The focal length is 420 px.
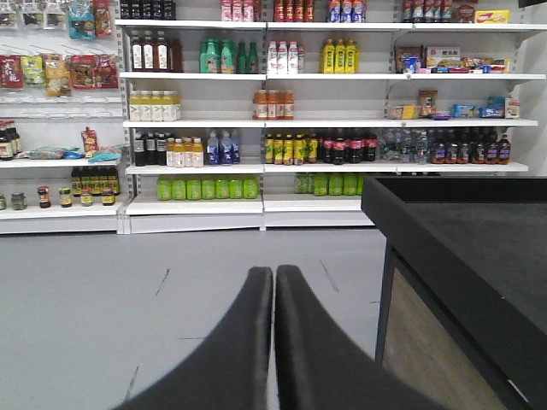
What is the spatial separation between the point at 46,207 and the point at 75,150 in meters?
0.411

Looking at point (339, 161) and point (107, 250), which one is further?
point (339, 161)

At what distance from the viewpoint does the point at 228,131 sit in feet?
9.189

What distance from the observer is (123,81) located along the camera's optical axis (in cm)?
279.3

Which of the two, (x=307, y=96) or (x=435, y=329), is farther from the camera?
(x=307, y=96)

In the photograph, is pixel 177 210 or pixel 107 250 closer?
pixel 107 250

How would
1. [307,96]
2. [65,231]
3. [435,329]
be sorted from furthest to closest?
[307,96] > [65,231] > [435,329]

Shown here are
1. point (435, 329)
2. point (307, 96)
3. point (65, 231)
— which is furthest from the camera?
point (307, 96)

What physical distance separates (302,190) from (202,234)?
79.7cm

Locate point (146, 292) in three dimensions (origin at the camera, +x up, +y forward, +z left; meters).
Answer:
(-0.475, 2.007, 0.588)

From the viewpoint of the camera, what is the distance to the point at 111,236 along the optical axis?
267.3cm

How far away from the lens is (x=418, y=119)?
9.413ft

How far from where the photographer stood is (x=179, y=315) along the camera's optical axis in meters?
1.821

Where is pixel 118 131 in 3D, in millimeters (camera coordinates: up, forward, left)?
(415, 2933, 1053)

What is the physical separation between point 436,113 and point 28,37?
2747 mm

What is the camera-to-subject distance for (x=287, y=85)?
9.490ft

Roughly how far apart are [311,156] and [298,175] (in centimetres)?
21.1

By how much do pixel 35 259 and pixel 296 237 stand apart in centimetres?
149.5

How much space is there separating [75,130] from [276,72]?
1419 millimetres

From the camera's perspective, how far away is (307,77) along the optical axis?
261.7cm

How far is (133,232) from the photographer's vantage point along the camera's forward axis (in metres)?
2.727

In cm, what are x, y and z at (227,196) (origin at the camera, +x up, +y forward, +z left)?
(-3.4, 291.2, 30.1)

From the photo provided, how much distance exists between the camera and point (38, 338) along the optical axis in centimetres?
166.3
